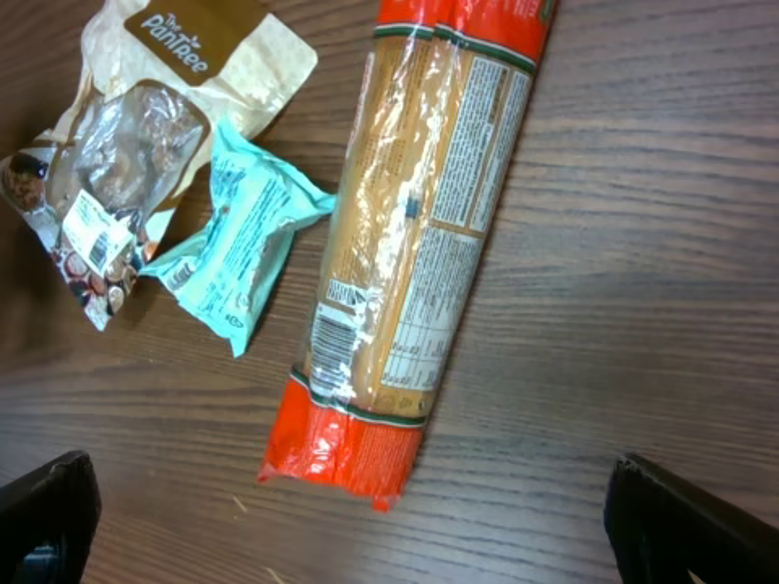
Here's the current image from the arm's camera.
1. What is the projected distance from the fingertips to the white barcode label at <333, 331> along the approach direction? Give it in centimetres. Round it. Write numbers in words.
Sixteen centimetres
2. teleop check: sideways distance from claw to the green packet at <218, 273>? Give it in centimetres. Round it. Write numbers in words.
Left by eight centimetres
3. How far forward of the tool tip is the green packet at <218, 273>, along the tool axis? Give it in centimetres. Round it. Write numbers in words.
Twenty-two centimetres
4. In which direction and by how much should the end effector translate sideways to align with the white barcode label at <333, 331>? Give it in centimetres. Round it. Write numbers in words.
Left by one centimetre
